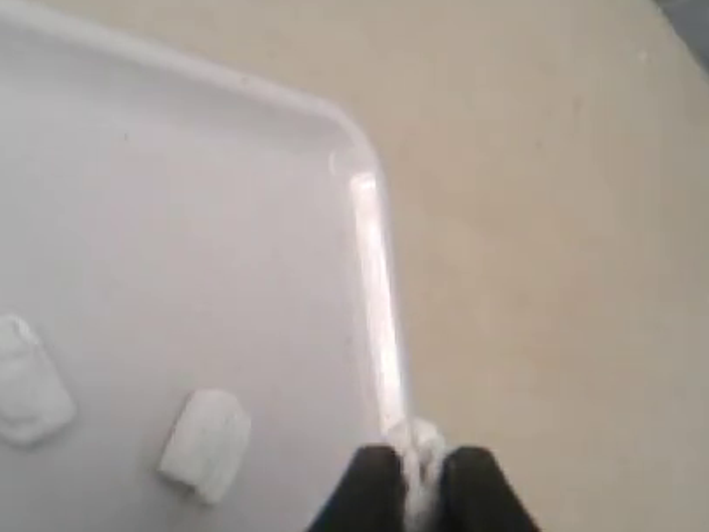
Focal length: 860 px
distance from camera to point (516, 513)?

That's 9.5 centimetres.

Between point (64, 86) and point (358, 25), which is at greater depth?

I think point (358, 25).

depth from camera for point (107, 427)

Somewhere near 21.9 centimetres.

Distance of point (616, 115) from the lens?

I'd estimate 62.0 centimetres.

Point (408, 60) from point (107, 427), distance?

approx 22.8 centimetres

